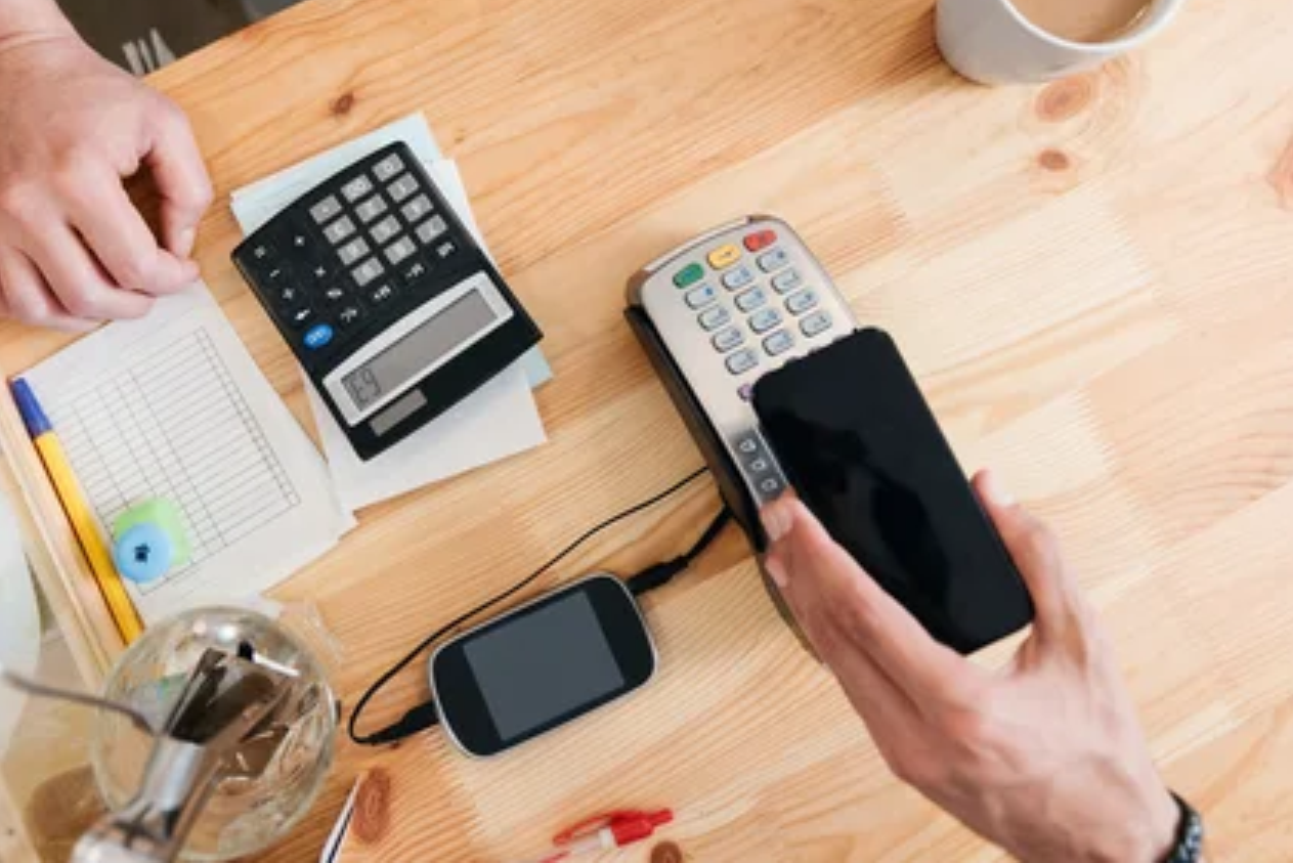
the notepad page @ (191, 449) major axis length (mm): 141
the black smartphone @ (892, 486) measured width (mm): 60
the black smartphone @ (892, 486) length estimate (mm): 139
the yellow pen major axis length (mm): 128
